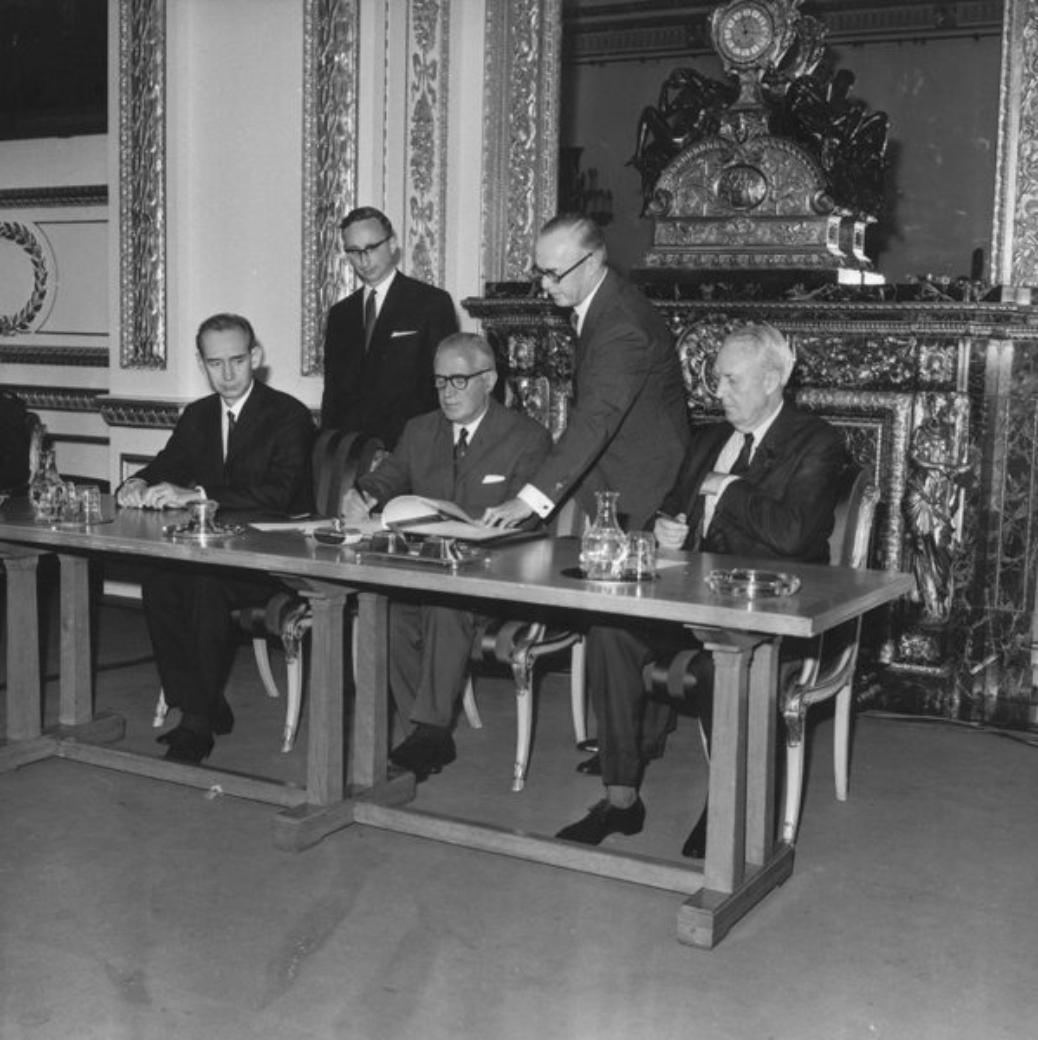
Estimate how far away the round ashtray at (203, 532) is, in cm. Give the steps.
Edges: (162, 529), (243, 532)
Actual span ≈ 19.5 cm
Span in pixels = √((243 - 162)² + (532 - 529)²) = 81 px
Focal length ≈ 1470 px
Depth = focal length · actual span / span in pixels = 1470 · 19.5 / 81 = 353.9 cm
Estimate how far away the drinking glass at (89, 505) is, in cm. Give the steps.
Edges: (89, 485), (91, 525)
Actual span ≈ 10.2 cm
Span in pixels = √((91 - 89)² + (525 - 485)²) = 40 px
Depth = focal length · actual span / span in pixels = 1470 · 10.2 / 40 = 374.8 cm
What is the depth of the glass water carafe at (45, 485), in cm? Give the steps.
Edges: (51, 448), (44, 521)
Actual span ≈ 19.1 cm
Span in pixels = √((51 - 44)² + (521 - 448)²) = 73 px
Depth = focal length · actual span / span in pixels = 1470 · 19.1 / 73 = 384.6 cm
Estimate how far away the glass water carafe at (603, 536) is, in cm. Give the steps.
Edges: (611, 492), (600, 581)
Actual span ≈ 18.4 cm
Span in pixels = √((611 - 600)² + (581 - 492)²) = 90 px
Depth = focal length · actual span / span in pixels = 1470 · 18.4 / 90 = 300.5 cm
